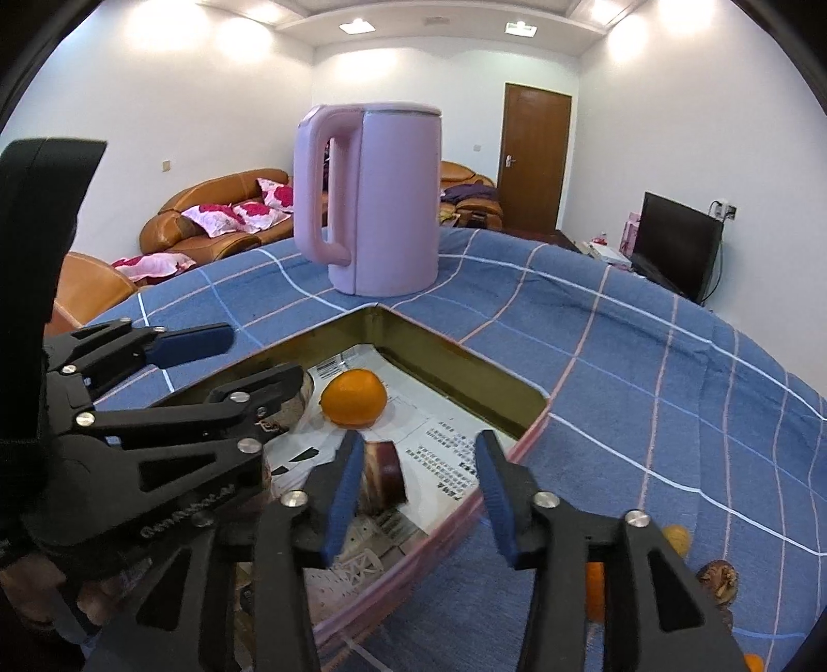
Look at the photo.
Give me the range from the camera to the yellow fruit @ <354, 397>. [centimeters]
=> About 18.1 cm.
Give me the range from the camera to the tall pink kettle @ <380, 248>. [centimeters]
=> About 32.0 cm.
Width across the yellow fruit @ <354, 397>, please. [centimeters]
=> About 3.9 cm.
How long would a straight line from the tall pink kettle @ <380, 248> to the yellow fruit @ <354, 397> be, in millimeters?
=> About 195 mm.
